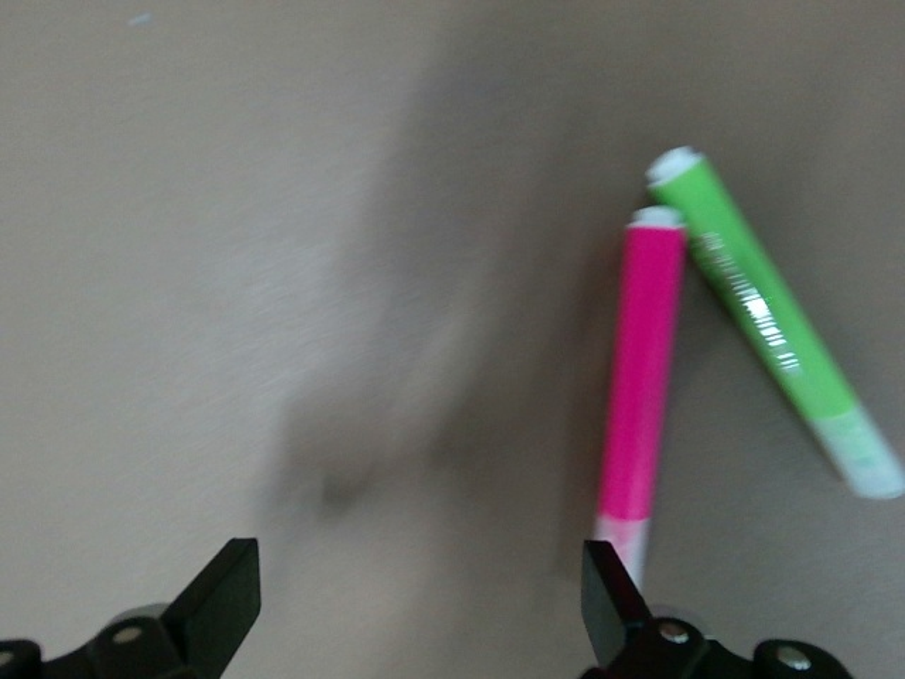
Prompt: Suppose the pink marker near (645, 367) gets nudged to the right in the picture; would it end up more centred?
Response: No.

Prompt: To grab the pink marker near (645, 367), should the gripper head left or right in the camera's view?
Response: Right.

